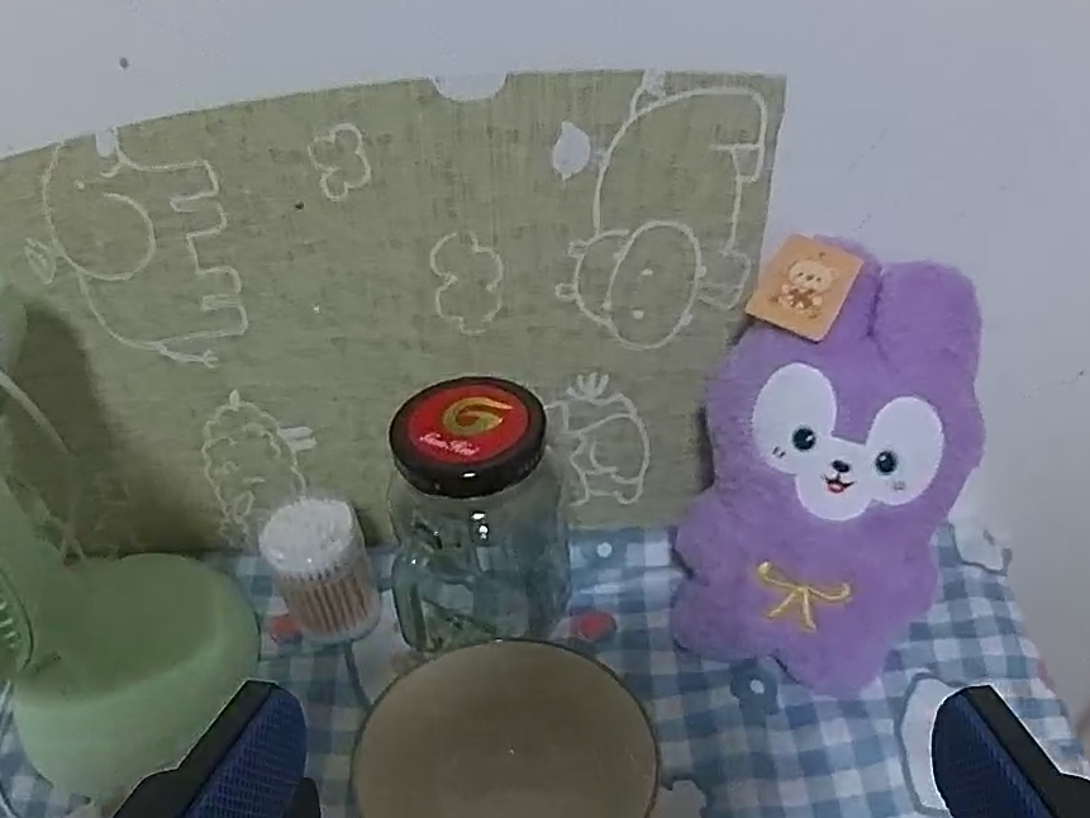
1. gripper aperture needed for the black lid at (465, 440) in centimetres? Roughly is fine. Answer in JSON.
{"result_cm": 7}
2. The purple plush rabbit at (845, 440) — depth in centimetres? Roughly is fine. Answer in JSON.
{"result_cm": 34}
